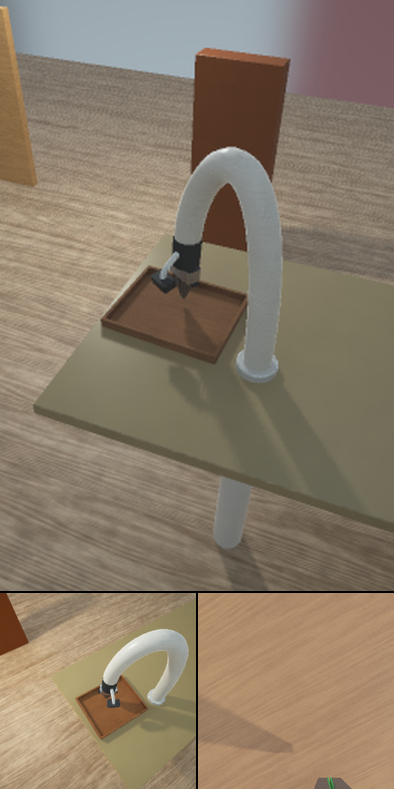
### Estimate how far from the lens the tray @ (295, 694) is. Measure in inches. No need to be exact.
4 inches.

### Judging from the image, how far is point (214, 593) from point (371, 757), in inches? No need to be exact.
5 inches.

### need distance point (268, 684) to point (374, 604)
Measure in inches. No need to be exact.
3 inches.

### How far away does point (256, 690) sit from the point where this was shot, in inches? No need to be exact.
4 inches.

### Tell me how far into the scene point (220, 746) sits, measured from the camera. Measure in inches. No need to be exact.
4 inches.

